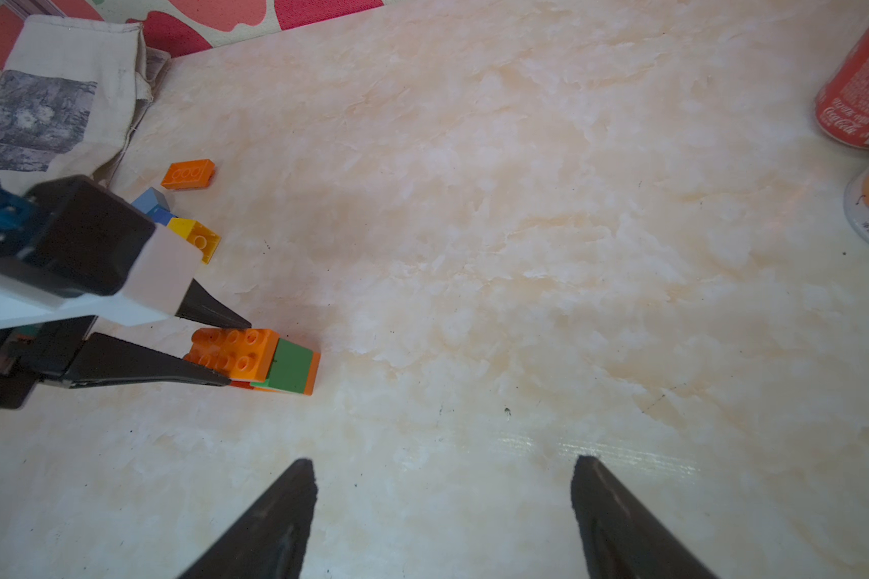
Question: How far is the green plastic brick @ (289, 368) laterally from where the fingertips are? Report lengths in millimeters. No need to be exact. Write numbers in words.
Answer: one hundred ten millimetres to the left

Question: depth of the green plastic brick @ (289, 368)
Report lengths in millimeters. No need to be exact. Write numbers in words.
Answer: two hundred forty-four millimetres

